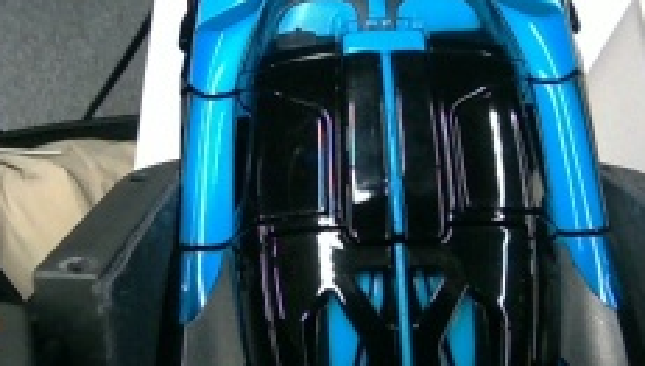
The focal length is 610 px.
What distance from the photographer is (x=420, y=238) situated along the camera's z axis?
76mm

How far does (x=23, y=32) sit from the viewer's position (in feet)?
3.871

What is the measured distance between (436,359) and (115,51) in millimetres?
1197

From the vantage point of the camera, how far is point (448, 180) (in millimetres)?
78

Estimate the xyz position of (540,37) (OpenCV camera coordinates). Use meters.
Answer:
(0.031, -0.020, 0.084)

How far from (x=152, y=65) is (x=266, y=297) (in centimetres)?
29.3

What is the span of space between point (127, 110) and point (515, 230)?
3.643 feet

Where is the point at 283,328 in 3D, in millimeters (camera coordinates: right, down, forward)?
(-5, 18, 75)

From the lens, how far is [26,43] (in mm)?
1169

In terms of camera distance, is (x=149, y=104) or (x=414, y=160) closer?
(x=414, y=160)

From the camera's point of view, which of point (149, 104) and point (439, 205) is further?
point (149, 104)

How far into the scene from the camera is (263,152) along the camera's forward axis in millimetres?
81

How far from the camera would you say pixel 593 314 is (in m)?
0.076

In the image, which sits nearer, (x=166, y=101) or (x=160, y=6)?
(x=166, y=101)

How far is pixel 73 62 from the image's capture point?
3.765 feet

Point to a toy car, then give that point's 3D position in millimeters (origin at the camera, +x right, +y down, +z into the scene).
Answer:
(386, 169), at (8, -2, 77)

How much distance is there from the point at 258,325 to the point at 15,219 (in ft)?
1.231

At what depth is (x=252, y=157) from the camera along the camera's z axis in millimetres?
82
